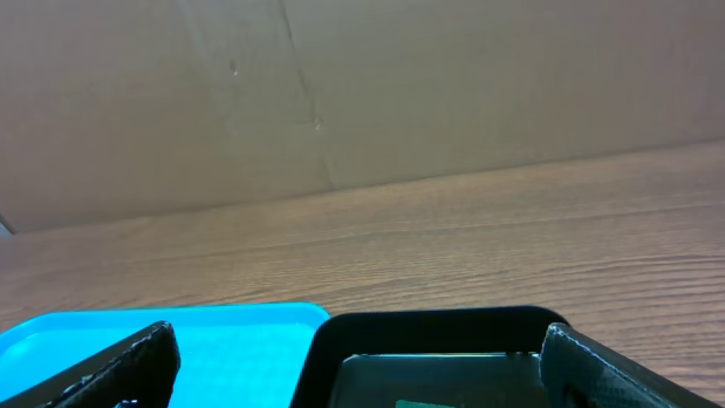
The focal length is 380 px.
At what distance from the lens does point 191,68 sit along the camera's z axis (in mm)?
583

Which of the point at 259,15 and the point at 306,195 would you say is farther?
the point at 306,195

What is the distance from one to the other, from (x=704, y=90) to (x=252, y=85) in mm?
634

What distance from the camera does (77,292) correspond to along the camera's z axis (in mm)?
522

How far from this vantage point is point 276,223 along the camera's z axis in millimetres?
595

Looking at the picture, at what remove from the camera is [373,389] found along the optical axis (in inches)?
11.41

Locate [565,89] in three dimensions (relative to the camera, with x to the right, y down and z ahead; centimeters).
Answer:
(28.4, -16.0, 53.2)

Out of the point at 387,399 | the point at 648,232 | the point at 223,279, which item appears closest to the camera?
the point at 387,399

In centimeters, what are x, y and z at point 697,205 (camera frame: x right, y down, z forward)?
(36.7, 0.2, 41.8)

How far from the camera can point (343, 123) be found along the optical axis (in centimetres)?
59.6

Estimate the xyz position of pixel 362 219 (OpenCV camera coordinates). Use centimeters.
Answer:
(0.0, 2.3, 55.0)

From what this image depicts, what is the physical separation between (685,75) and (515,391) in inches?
19.79

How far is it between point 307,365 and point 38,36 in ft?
2.24

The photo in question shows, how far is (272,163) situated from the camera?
645mm

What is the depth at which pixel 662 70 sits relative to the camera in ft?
1.66

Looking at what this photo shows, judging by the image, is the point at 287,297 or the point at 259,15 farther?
the point at 259,15

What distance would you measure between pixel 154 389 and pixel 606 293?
36.2cm

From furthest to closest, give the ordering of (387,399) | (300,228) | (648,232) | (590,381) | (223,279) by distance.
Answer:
(300,228) > (223,279) > (648,232) > (387,399) > (590,381)

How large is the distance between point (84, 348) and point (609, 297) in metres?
0.53

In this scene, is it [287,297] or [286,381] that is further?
[287,297]

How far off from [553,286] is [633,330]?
0.231ft

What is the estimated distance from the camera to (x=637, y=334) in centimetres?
29.0

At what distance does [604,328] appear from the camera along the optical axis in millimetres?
301
